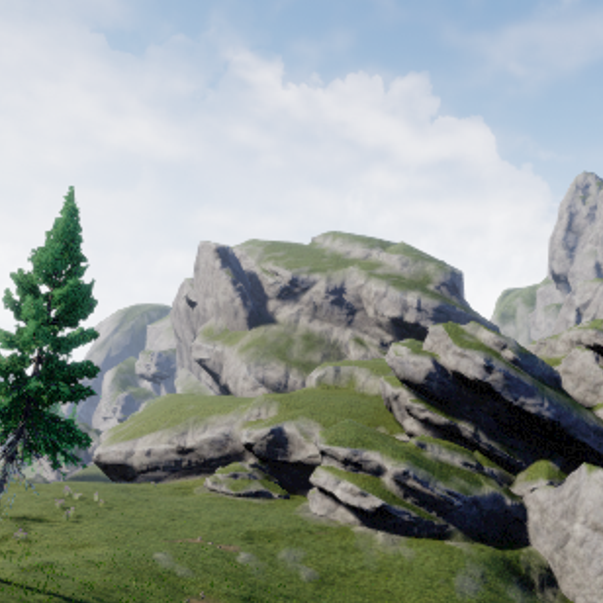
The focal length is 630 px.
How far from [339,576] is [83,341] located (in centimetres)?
1976

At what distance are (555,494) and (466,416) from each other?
8.69 m

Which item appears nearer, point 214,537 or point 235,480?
point 214,537

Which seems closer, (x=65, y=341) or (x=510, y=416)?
(x=65, y=341)

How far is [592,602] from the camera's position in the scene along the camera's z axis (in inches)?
1477

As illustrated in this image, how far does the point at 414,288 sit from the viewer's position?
7428 cm

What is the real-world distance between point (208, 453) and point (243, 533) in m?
17.5

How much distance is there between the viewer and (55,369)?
2553cm

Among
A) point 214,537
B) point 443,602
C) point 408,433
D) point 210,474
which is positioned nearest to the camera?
point 443,602

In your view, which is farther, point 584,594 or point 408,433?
point 408,433

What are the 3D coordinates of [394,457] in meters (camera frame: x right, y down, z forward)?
(6.71, 11.06, 44.25)

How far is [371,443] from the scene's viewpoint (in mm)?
45380

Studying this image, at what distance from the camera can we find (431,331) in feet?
169

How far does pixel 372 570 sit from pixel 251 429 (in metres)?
19.4

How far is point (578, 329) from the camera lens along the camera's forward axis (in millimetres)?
57678

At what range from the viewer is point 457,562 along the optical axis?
3782 cm

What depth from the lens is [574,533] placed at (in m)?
40.0

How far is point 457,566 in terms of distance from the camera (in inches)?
1473

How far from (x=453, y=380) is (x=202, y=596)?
26.5 m

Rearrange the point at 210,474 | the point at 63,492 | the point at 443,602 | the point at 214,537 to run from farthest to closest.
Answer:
the point at 210,474 → the point at 63,492 → the point at 214,537 → the point at 443,602

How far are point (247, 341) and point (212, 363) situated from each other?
6.41 meters

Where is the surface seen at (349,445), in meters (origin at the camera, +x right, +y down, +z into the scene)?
(3.59, 10.39, 45.19)

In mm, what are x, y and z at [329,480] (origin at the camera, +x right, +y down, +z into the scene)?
(2119, 12476, 43840)
